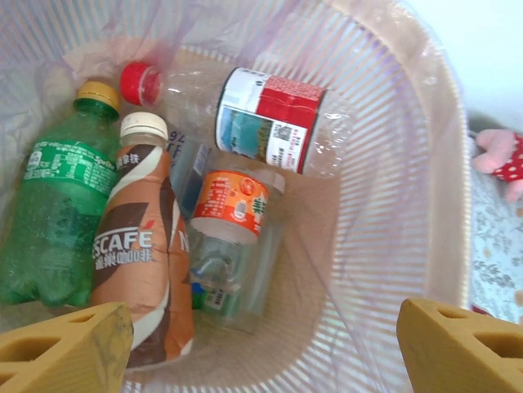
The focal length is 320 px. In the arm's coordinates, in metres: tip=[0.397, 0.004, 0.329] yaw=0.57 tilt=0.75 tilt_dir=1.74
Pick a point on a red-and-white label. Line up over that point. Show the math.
Red-and-white label: pixel (267, 112)
Going straight down, the gripper lands at: (190, 291)
Offset right in the picture ≈ 0.035 m
Offset up in the picture ≈ 0.113 m
Picture right, in the arm's axes = (cos(yaw), sin(yaw)) = (cos(0.57), sin(0.57)) = (0.842, 0.540)
Picture up, in the arm's axes = (-sin(yaw), cos(yaw)) = (-0.540, 0.842)
Move = offset right × picture right + offset up × picture up = 0.035 × (0.842, 0.540) + 0.113 × (-0.540, 0.842) = (-0.032, 0.114) m
Target = tip + move = (0.397, 0.004) + (-0.032, 0.114) = (0.365, 0.118) m
Distance to move = √((-0.032)² + 0.114²) = 0.118 m
Lined up already (within 0.02 m)? 0.118 ≥ 0.02, so no
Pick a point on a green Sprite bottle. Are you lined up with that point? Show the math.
Green Sprite bottle: pixel (50, 228)
Going straight down, the gripper lands at: (190, 291)
Offset right in the picture ≈ -0.090 m
Offset up in the picture ≈ 0.040 m
Picture right, in the arm's axes = (cos(yaw), sin(yaw)) = (cos(0.57), sin(0.57)) = (0.842, 0.540)
Picture up, in the arm's axes = (-sin(yaw), cos(yaw)) = (-0.540, 0.842)
Move = offset right × picture right + offset up × picture up = -0.090 × (0.842, 0.540) + 0.040 × (-0.540, 0.842) = (-0.097, -0.015) m
Target = tip + move = (0.397, 0.004) + (-0.097, -0.015) = (0.300, -0.011) m
Distance to move = √((-0.097)² + (-0.015)²) = 0.098 m
Lined up (within 0.02 m)? 0.098 ≥ 0.02, so no
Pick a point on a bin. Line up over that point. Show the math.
Bin: pixel (377, 237)
Going straight down, the gripper lands at: (190, 291)
Offset right in the picture ≈ 0.104 m
Offset up in the picture ≈ 0.034 m
Picture right, in the arm's axes = (cos(yaw), sin(yaw)) = (cos(0.57), sin(0.57)) = (0.842, 0.540)
Picture up, in the arm's axes = (-sin(yaw), cos(yaw)) = (-0.540, 0.842)
Move = offset right × picture right + offset up × picture up = 0.104 × (0.842, 0.540) + 0.034 × (-0.540, 0.842) = (0.069, 0.085) m
Target = tip + move = (0.397, 0.004) + (0.069, 0.085) = (0.466, 0.089) m
Distance to move = √(0.069² + 0.085²) = 0.109 m
Lined up already (within 0.02 m)? 0.109 ≥ 0.02, so no
